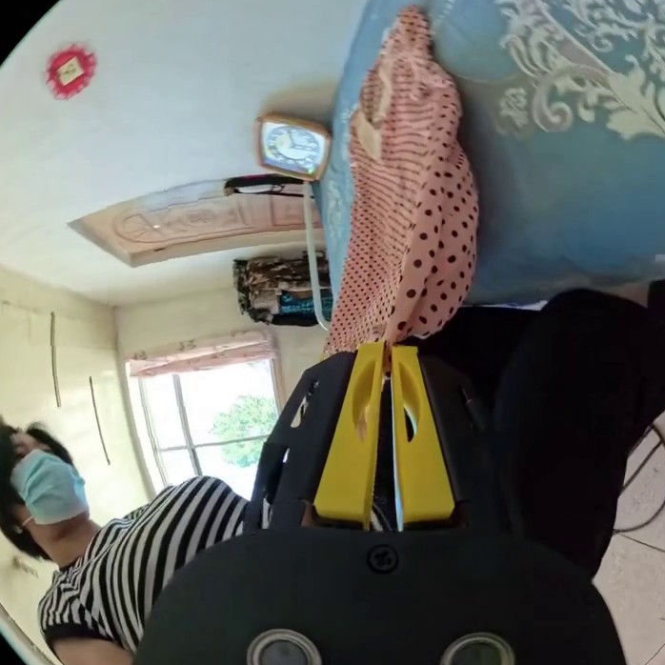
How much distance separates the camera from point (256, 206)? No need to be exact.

6ft

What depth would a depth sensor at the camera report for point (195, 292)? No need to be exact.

10ft

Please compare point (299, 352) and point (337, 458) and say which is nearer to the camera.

Point (337, 458)

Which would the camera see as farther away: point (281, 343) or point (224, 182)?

Point (281, 343)

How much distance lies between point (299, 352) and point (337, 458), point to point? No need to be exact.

10ft

